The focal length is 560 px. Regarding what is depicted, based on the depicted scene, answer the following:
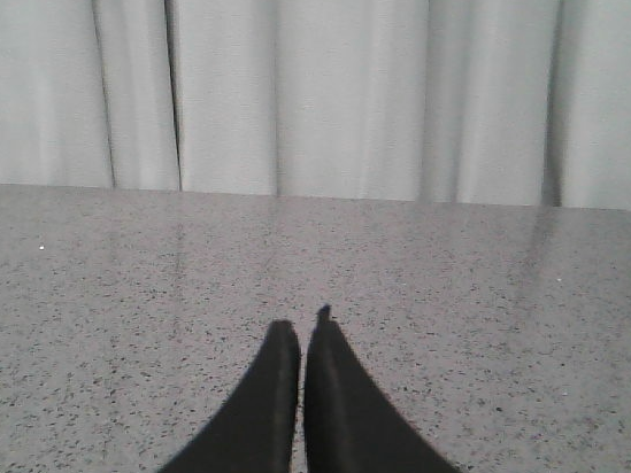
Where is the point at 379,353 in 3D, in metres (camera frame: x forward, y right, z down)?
(0.333, 0.037, 0.067)

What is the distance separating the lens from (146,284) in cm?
41.0

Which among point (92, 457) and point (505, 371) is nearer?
point (92, 457)

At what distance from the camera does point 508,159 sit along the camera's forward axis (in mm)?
617

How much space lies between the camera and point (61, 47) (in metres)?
0.578

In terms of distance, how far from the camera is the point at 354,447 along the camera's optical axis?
73 mm

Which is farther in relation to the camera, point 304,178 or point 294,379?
point 304,178

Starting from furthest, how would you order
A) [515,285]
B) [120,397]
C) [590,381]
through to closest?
[515,285] → [590,381] → [120,397]

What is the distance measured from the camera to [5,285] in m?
0.405

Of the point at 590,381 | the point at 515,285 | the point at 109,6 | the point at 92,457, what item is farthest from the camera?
the point at 109,6

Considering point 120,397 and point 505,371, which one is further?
point 505,371

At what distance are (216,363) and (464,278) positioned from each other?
208 mm

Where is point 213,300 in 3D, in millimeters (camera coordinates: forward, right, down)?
(387, -69, 43)

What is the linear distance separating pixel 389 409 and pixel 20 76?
63.9 cm

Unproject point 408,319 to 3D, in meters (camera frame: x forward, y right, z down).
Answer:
(0.372, 0.060, 0.054)

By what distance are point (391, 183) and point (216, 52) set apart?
0.757 ft

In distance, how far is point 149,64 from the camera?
22.76 inches

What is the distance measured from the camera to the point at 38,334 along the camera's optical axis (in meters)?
0.343

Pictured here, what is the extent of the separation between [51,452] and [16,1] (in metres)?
0.500

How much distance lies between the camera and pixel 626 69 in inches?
22.72

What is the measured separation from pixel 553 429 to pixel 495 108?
39.7 cm

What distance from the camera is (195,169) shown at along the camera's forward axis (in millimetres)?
614

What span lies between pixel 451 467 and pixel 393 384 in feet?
0.799
